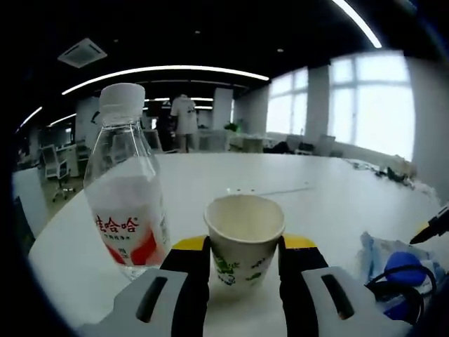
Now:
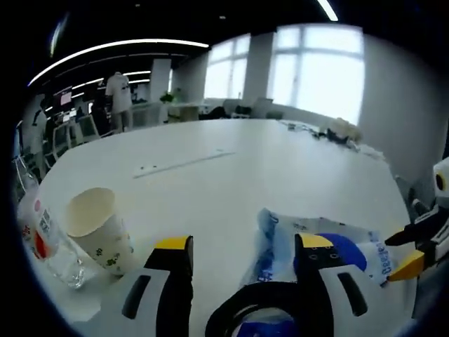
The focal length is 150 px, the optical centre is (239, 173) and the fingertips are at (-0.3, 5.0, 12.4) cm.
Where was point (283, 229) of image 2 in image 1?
[377, 248]
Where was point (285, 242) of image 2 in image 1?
[378, 257]
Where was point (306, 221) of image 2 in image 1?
[389, 243]
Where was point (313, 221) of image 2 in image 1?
[393, 243]
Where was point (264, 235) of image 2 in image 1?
[368, 251]
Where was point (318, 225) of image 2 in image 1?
[396, 246]
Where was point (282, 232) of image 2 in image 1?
[376, 249]
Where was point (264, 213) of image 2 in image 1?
[366, 235]
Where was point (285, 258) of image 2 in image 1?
[379, 269]
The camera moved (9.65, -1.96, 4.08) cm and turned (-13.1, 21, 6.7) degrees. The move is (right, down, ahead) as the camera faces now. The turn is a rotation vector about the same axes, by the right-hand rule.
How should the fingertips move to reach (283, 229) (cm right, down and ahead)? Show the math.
In image 1: (377, 248)
Lens distortion: too large to triangulate
Depth ≈ 17.4 cm
Right of the camera ≈ 5.6 cm
Down from the camera ≈ 7.2 cm
Offset = (right, down, depth) - fingertips = (5.6, 7.2, 17.4) - (-0.3, 5.0, 12.4) = (5.9, 2.2, 5.0) cm
Between the fingers? no
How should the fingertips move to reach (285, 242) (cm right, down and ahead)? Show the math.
In image 1: (378, 257)
Lens distortion: too large to triangulate
Depth ≈ 15.9 cm
Right of the camera ≈ 5.4 cm
Down from the camera ≈ 8.3 cm
Offset = (right, down, depth) - fingertips = (5.4, 8.3, 15.9) - (-0.3, 5.0, 12.4) = (5.7, 3.3, 3.5) cm
Between the fingers? no
